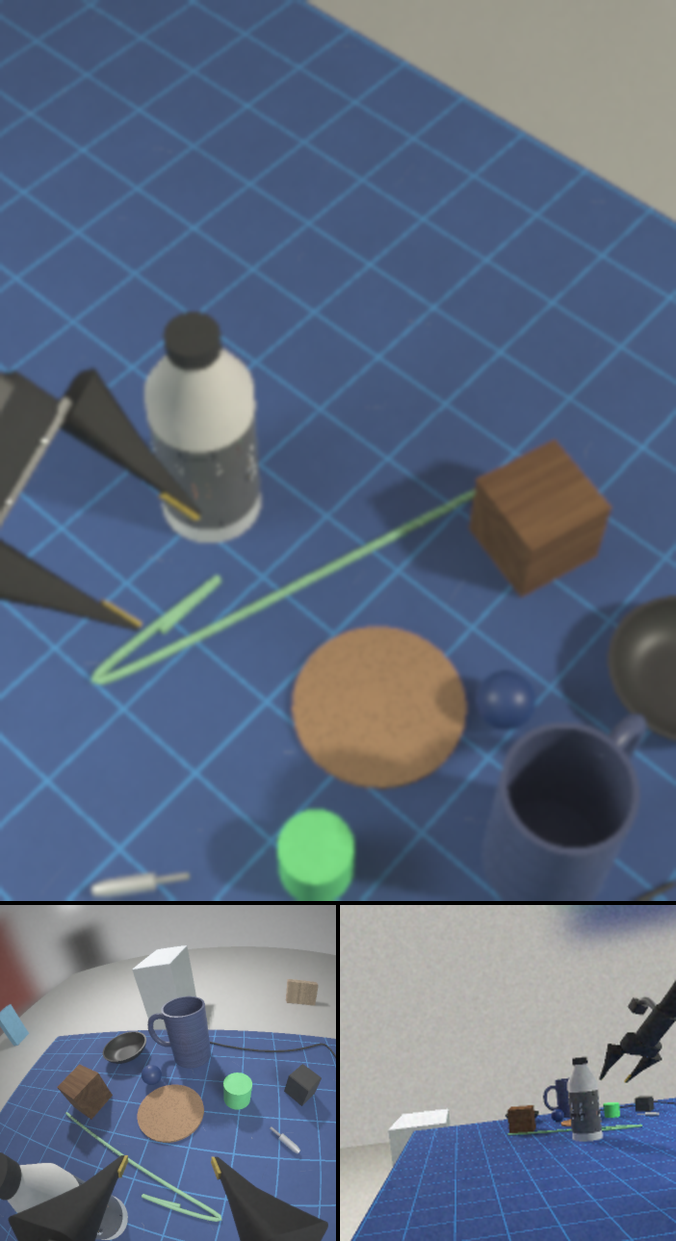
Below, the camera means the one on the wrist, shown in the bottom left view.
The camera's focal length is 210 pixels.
sideways and up-down TCP shift to the cube at pixel (85, 1091) (inches; positive means right and down):
-5.0, -1.0
sideways and up-down TCP shift to the block at pixel (302, 1084) (inches; use signs: + is right and down):
6.8, -1.7
sideways and up-down TCP shift to the cylinder at pixel (237, 1090) (inches; count right and down as positive):
3.3, -1.3
sideways and up-down TCP shift to the ball at pixel (151, 1074) (inches; count right and down as positive):
-1.1, -1.9
the block at pixel (302, 1084) approach depth from the gripper tips (inches):
3.8
depth to the cube at pixel (85, 1091) (inches):
11.5
required lateral move for the plug at pixel (286, 1141):
right
